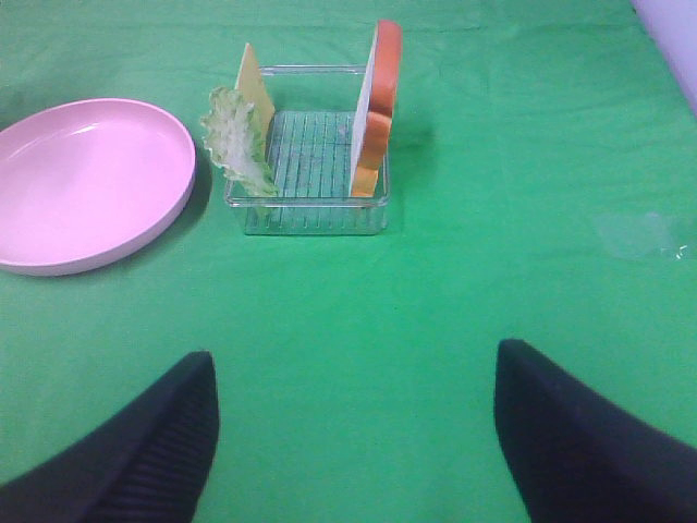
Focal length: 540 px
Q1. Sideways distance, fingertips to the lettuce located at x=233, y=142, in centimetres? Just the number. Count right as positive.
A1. -8.6

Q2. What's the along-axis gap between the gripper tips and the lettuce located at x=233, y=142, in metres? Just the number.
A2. 0.340

